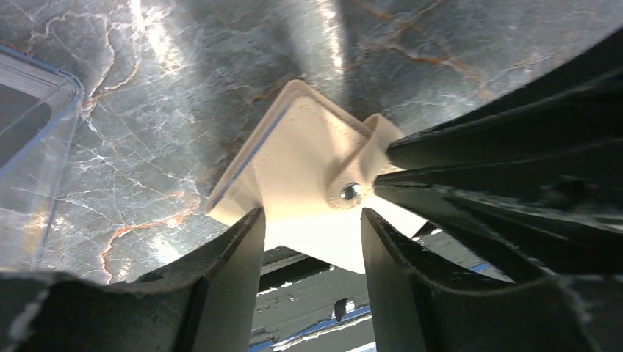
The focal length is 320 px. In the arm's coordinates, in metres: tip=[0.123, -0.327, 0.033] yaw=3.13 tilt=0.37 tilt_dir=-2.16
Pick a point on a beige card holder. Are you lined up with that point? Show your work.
Beige card holder: pixel (310, 161)
Spot straight below the gripper: (309, 208)
Offset right in the image ≈ 0.001 m
Offset up in the image ≈ 0.026 m
Image right, in the arm's axes = (cos(yaw), sin(yaw)) = (cos(3.13), sin(3.13)) = (-1.000, 0.012)
Image up, in the arm's axes = (-sin(yaw), cos(yaw)) = (-0.012, -1.000)
Move = offset right × image right + offset up × image up = 0.001 × (-1.000, 0.012) + 0.026 × (-0.012, -1.000) = (-0.001, -0.026) m
Target = tip + move = (0.123, -0.327) + (-0.001, -0.026) = (0.122, -0.353) m
Distance to move = √((-0.001)² + (-0.026)²) = 0.026 m
Lined up (within 0.02 m)? 0.026 ≥ 0.02, so no
